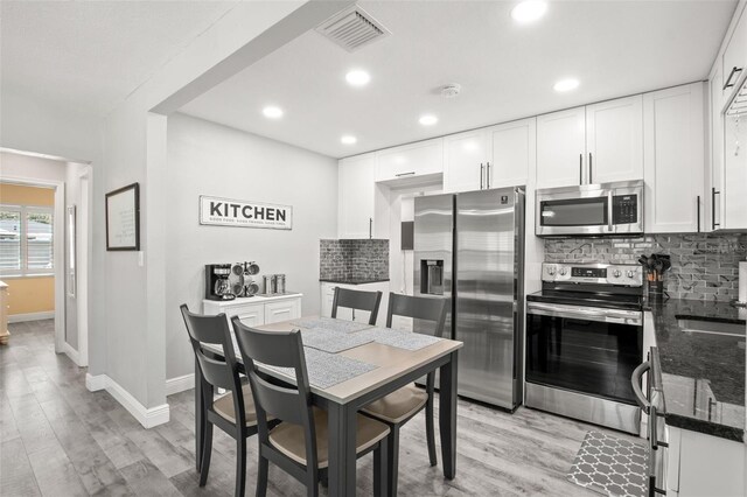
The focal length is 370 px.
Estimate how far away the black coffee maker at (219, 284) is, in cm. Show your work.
Endpoints: (219, 263), (219, 300)
Actual size ≈ 34.8 cm
Apparent size = 300 − 263 = 37 px
Distance from the camera = focal length × actual size ÷ apparent size = 370 × 34.8 ÷ 37 = 348.0 cm
